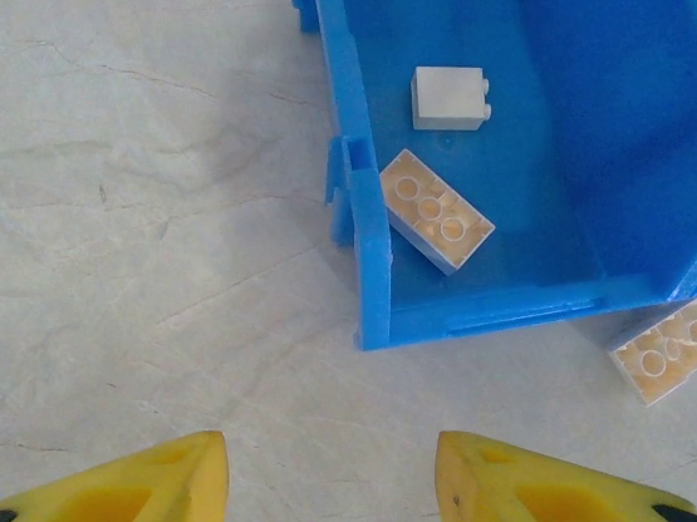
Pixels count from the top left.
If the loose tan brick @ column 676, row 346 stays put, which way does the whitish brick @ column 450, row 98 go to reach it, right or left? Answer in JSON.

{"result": "right"}

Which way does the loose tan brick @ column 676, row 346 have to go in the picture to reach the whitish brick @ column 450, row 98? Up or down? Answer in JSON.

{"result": "up"}

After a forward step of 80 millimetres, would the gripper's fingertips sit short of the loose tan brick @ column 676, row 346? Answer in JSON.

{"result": true}

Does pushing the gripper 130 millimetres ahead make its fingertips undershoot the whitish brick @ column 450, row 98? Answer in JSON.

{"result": true}

